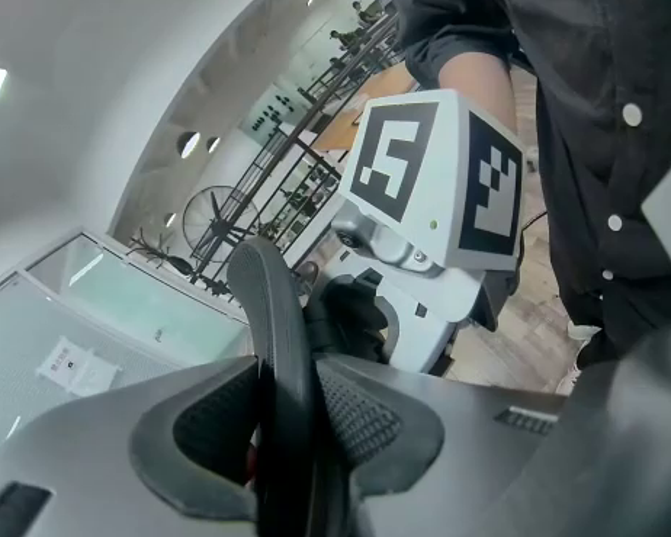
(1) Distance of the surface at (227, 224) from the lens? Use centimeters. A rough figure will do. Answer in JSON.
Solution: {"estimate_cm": 180}
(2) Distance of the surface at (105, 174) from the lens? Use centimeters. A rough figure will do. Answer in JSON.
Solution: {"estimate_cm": 133}
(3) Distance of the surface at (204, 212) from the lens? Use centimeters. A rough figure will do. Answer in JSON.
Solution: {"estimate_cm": 176}
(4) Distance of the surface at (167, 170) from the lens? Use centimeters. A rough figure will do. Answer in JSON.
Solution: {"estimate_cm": 454}
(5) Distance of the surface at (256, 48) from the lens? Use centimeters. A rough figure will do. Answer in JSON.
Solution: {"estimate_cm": 391}
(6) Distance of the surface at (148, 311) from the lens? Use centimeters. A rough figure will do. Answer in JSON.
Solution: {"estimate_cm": 156}
